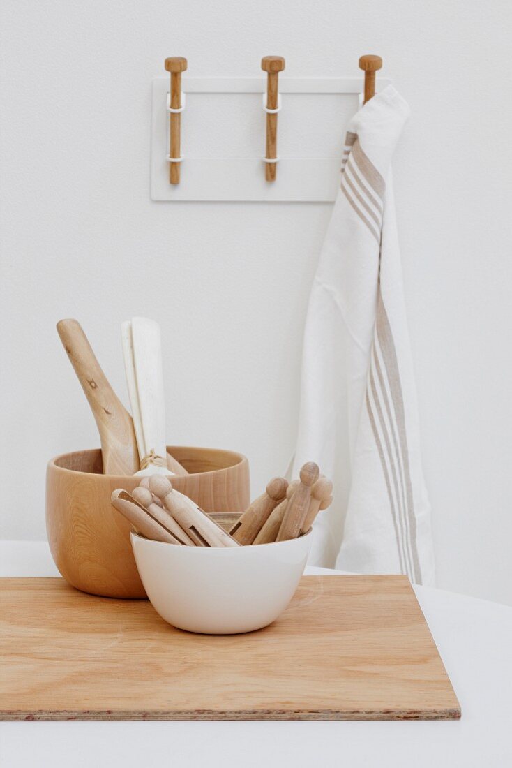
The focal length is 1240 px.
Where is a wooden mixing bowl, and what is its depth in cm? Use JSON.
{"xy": [107, 530], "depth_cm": 115.2}
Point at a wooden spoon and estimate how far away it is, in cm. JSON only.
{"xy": [101, 402], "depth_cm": 126.6}
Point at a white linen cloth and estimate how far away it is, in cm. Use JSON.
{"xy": [365, 370], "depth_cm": 149.5}
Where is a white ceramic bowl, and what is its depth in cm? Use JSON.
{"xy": [221, 583], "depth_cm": 105.2}
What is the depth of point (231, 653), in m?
1.048
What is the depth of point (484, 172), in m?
1.524
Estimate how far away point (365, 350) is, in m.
1.491
